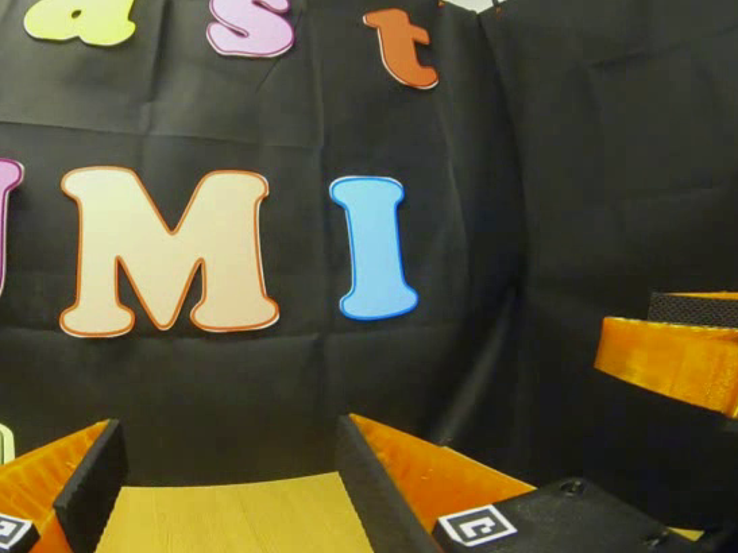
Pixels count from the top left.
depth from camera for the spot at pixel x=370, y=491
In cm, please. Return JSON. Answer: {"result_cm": 11.9}
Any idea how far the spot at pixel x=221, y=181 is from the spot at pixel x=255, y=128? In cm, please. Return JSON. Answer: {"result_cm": 13.3}
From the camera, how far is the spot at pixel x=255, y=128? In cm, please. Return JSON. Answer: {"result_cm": 68.6}
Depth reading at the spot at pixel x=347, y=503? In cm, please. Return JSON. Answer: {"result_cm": 60.4}
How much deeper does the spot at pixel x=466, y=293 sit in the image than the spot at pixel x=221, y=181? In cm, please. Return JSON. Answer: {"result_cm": 17.8}
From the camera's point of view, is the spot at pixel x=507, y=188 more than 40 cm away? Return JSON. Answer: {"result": true}
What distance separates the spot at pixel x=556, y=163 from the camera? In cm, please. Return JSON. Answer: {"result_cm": 85.8}
